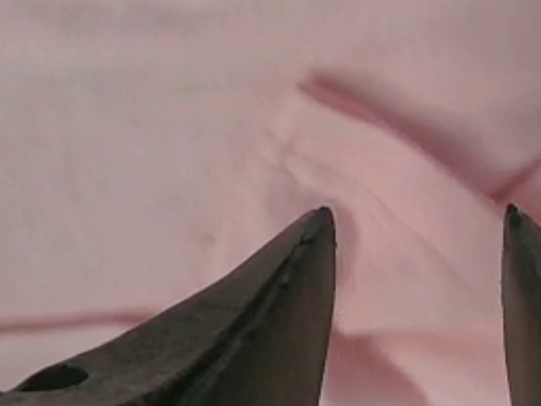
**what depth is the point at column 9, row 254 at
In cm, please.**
24.9

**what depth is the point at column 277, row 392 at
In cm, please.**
10.6

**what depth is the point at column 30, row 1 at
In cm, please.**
21.5

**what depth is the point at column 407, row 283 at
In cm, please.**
21.1

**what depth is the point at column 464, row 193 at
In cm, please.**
19.6

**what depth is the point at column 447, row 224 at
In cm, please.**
20.1

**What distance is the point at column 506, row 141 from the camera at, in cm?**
18.8

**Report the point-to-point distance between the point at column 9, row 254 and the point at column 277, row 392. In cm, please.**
16.0

